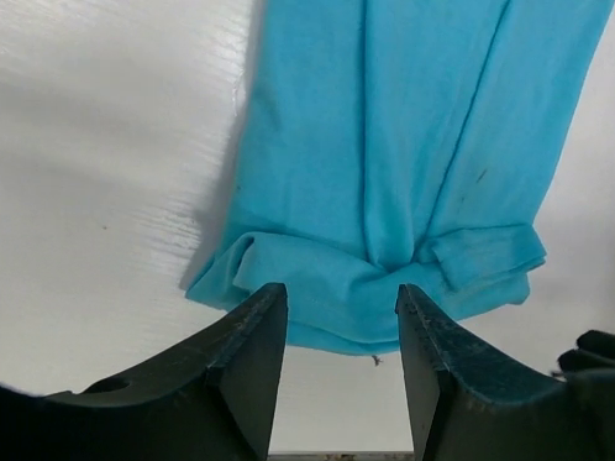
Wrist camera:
Figure out whether the cloth at (x=421, y=71) lies left or right of the hand. Answer: Right, judging by the image.
How far forward until the jaws are level with the cloth at (x=421, y=71)? Answer: The cloth at (x=421, y=71) is 13.6 centimeters ahead.
